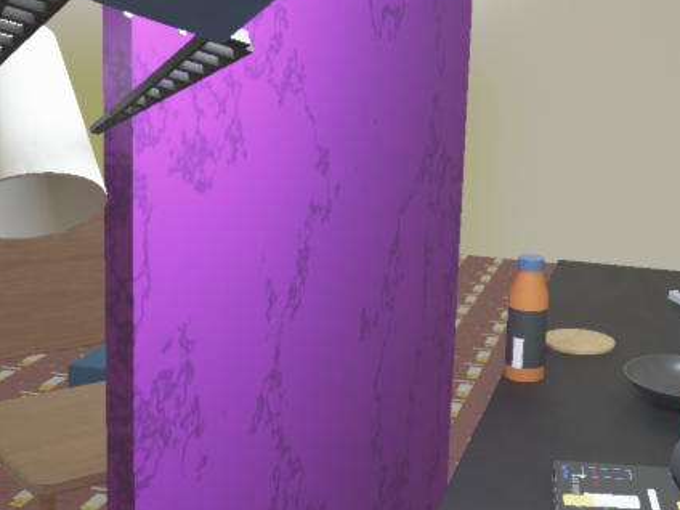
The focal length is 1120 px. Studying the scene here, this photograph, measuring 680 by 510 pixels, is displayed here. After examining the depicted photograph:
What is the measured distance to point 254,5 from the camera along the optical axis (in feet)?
1.94

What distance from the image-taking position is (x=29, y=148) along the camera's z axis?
0.62 meters

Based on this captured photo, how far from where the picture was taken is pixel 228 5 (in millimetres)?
585

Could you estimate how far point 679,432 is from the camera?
1.11m

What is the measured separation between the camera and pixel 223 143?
0.87m

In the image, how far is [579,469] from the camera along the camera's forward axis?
38.64 inches

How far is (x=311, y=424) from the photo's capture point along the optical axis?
1.16 m
